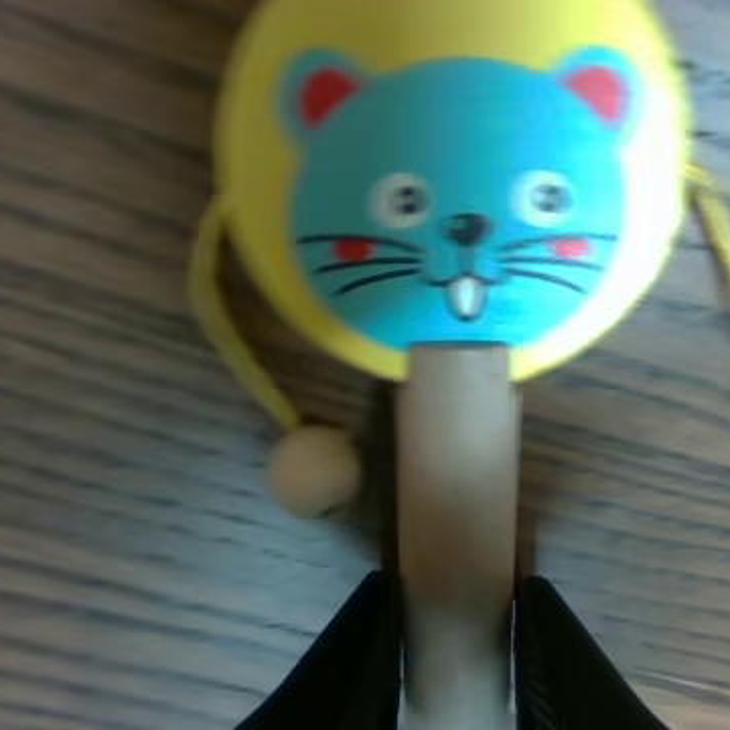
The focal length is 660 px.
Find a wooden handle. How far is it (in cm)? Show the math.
Location: (461, 402)
Opposite edges: (400, 538), (514, 538)
Span in pixels = 514 - 400 = 114 px
Physical span ≈ 1.4 cm
Distance = focal length * physical span / span in pixels = 660 * 1.4 / 114 = 8.1 cm
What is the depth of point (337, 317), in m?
0.075
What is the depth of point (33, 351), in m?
0.087
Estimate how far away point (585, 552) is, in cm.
10.0
